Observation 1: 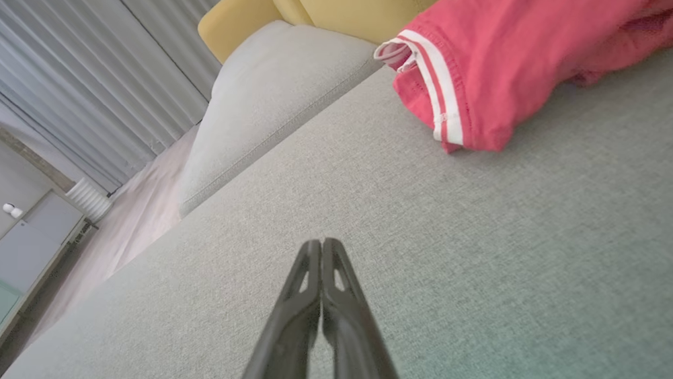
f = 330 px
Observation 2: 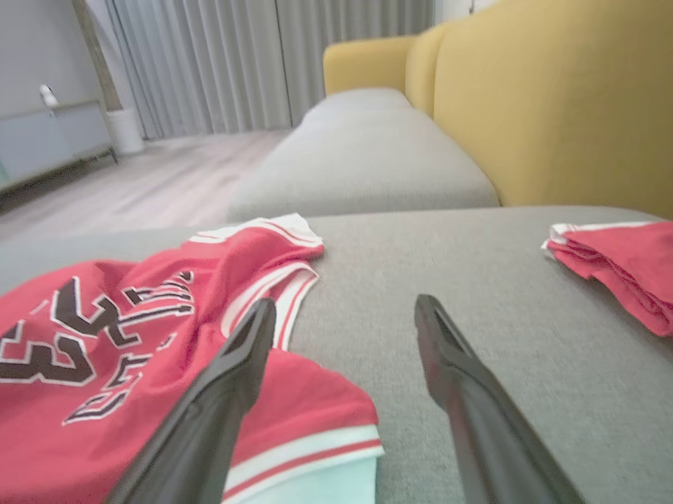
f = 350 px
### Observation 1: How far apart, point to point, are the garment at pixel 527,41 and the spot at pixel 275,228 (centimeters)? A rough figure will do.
21

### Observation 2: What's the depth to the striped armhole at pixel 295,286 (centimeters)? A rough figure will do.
31

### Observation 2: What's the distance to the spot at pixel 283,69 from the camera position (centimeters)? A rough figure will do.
363

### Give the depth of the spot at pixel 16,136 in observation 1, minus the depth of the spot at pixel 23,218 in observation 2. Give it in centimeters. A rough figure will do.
104

